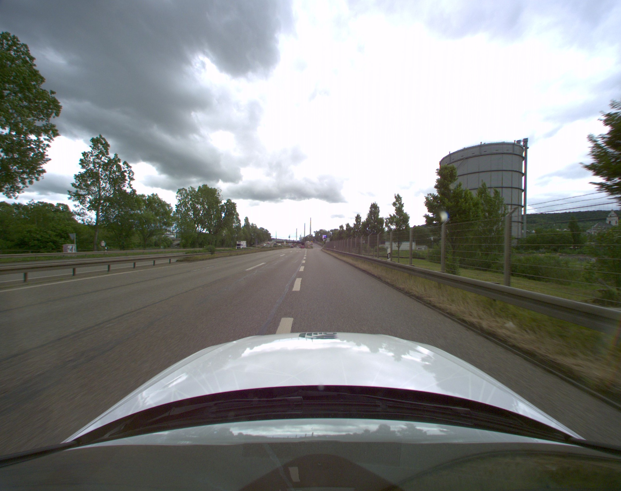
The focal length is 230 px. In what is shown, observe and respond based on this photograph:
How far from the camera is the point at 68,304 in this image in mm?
6315

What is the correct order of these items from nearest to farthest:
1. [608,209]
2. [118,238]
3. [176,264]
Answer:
[608,209] → [176,264] → [118,238]

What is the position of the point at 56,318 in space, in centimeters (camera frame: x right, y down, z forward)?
(-547, 155, 491)

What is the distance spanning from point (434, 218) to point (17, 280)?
66.1ft

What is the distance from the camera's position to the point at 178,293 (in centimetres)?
736

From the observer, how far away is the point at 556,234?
4.11 meters

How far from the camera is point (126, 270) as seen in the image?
49.4 ft

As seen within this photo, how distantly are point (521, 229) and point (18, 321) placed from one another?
34.4ft

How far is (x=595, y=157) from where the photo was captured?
15.7 ft

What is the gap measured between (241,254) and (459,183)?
3204 centimetres

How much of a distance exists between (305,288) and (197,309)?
11.9 ft

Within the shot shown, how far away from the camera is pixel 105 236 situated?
43.8 metres

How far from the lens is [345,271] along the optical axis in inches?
512

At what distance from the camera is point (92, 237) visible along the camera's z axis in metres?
38.2

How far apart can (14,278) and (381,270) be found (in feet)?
59.2

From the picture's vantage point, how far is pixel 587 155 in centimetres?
488

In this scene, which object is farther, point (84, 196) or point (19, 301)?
point (84, 196)

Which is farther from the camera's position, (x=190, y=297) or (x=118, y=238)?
(x=118, y=238)

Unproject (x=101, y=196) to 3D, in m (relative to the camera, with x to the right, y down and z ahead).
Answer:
(-36.05, -7.87, 39.21)

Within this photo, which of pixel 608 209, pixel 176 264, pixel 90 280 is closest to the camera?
pixel 608 209

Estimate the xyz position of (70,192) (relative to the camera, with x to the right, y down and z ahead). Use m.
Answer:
(-38.95, -8.09, 37.00)

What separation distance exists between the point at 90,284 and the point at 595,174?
1623 cm

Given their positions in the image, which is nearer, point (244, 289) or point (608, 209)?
point (608, 209)
